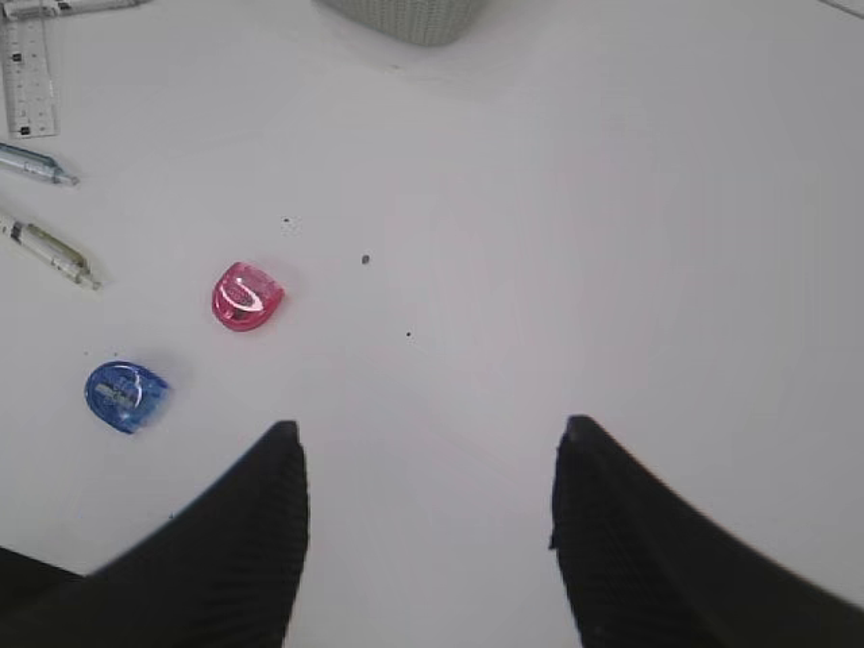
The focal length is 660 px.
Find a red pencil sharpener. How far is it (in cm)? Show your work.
Position in the image: (247, 296)
Edge pixels: (225, 324), (263, 273)
Size in the image = sqrt((263 - 225)^2 + (324 - 273)^2) = 64 px
Physical size: about 3.9 cm
Distance = focal length * physical size / size in the image = 660 * 3.9 / 64 = 40.2 cm
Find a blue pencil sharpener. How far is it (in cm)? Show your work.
Position in the image: (127, 394)
Edge pixels: (92, 374), (155, 413)
Size in the image = sqrt((155 - 92)^2 + (413 - 374)^2) = 74 px
Physical size: about 4.2 cm
Distance = focal length * physical size / size in the image = 660 * 4.2 / 74 = 37.5 cm
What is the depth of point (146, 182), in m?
0.437
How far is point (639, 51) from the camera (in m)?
0.507
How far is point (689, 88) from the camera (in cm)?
50.6
